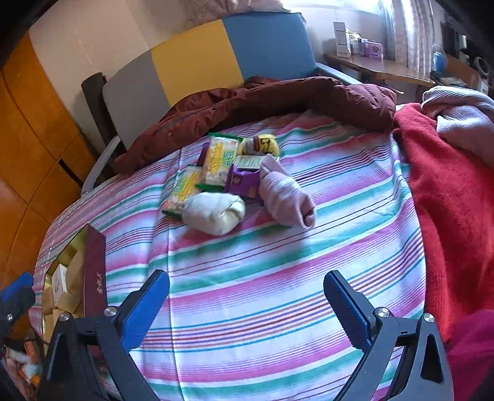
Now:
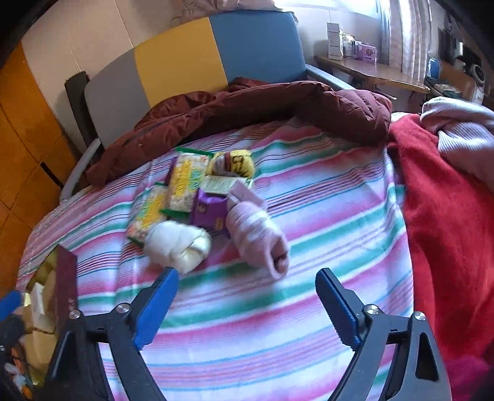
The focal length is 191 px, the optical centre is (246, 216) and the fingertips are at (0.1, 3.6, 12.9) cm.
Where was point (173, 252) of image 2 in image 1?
[213, 213]
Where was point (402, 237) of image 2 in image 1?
[409, 203]
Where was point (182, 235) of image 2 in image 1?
[221, 199]
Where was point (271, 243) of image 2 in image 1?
[300, 200]
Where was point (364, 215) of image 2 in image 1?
[375, 187]
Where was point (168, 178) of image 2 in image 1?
[201, 159]
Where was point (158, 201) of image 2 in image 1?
[192, 178]
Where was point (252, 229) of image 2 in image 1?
[283, 190]
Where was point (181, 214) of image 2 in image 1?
[216, 187]
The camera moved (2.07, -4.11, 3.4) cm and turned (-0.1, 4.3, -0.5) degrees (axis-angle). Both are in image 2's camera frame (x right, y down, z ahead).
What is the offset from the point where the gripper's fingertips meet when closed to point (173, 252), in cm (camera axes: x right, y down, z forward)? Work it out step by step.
Match in image 1: (213, 213)
Lens distortion: small
With the camera's turn undone = (213, 213) rotated by (0.1, -4.3, 0.5) degrees = (198, 212)
Parallax in y = 212 - 252 = -40 px
Pixels from centre = 212 - 216 = -4 px
Depth = (focal length × move down - pixels from centre × move ahead) / parallax = (191 × (-4.11) - (-4) × 3.4) / (-40) = (-785.01 - (-13.6)) / (-40) = -771.41 / (-40) = 19.3 cm
Right of the camera ≈ -7.9 cm
Down from the camera ≈ 3.9 cm
Offset = (right, down, depth) - fingertips = (-7.9, 3.9, 19.3) - (0.1, 3.6, 12.9) = (-8.0, 0.3, 6.4) cm
Between the fingers? no
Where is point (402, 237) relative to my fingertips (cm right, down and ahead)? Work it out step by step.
Match in image 1: (409, 203)
Lens distortion: too large to triangulate
Depth by eye ≈ 15.9 cm
Right of the camera ≈ 17.5 cm
Down from the camera ≈ 2.4 cm
Offset = (right, down, depth) - fingertips = (17.5, 2.4, 15.9) - (0.1, 3.6, 12.9) = (17.4, -1.2, 3.0) cm
Between the fingers? no
